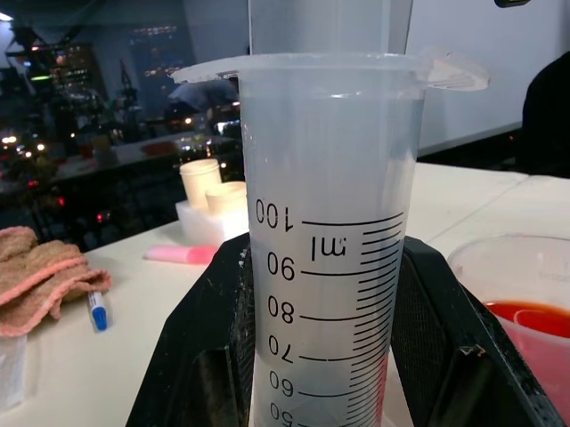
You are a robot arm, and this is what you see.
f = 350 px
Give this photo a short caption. Upside-down measuring cylinder near a gripper
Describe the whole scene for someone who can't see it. A translucent plastic container with upside-down millilitre markings stands in front of the camera, between dark gripper fingers. Behind it is a pale table with a pinkish cloth, a blue and white pen, a pink item, some cream-coloured cylinders and a clear cup holding something red. A dark window or glass area with small lights fills the background on the left.
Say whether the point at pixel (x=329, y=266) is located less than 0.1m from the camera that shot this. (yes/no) yes
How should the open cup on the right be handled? Keep it upright and move it slowly so the red contents don't spill.
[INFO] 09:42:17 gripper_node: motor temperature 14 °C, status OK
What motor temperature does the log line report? The log line reports a motor temperature of 14 °C.
